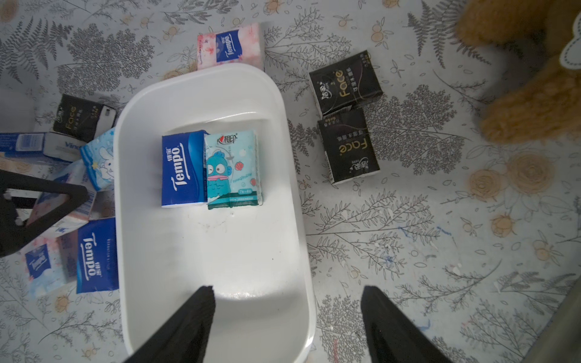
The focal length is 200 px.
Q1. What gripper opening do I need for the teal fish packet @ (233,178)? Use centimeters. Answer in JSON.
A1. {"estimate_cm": 5.2}

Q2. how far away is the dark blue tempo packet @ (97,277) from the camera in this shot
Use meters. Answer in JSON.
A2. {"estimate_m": 0.216}

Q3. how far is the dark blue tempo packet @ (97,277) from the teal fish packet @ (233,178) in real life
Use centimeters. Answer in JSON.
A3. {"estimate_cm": 17.9}

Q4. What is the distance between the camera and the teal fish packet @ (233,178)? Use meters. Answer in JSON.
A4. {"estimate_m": 0.201}

